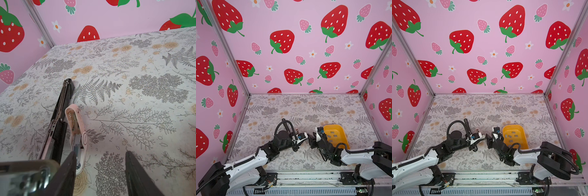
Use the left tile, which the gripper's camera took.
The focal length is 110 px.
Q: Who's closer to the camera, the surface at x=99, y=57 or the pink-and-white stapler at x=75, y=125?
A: The pink-and-white stapler at x=75, y=125
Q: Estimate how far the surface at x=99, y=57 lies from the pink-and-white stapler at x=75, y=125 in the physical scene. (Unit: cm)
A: 30.1 centimeters
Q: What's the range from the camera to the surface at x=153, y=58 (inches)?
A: 13.1 inches
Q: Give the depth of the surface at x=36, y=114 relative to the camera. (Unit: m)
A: 0.332 meters
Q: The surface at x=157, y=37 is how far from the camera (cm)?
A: 39.9 centimeters
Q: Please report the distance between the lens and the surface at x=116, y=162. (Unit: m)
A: 0.186 meters
